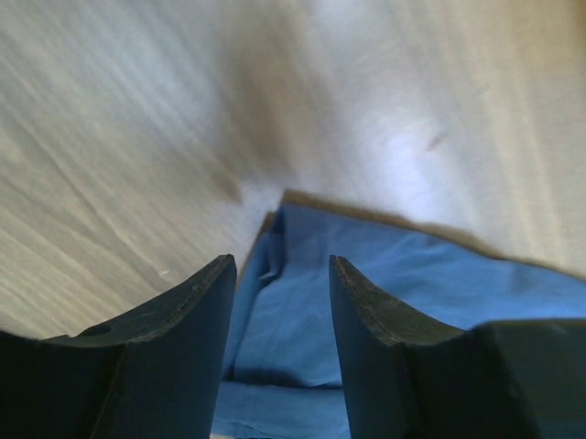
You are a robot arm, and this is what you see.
Please find the distance between the blue cloth @ <281, 384> and the gripper's fingertips. Answer: 0.119 meters
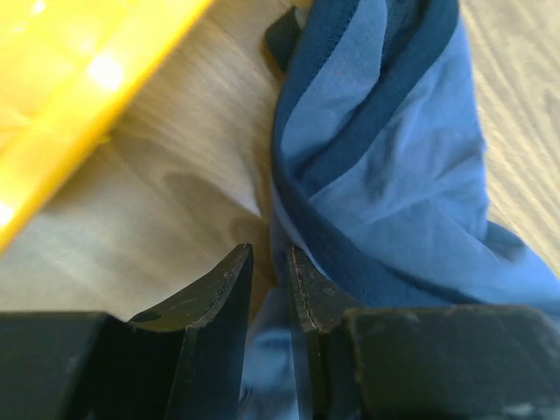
Please find the distance between the cloth @ <380, 196> and the gripper's fingertips. Answer: 0.057 meters
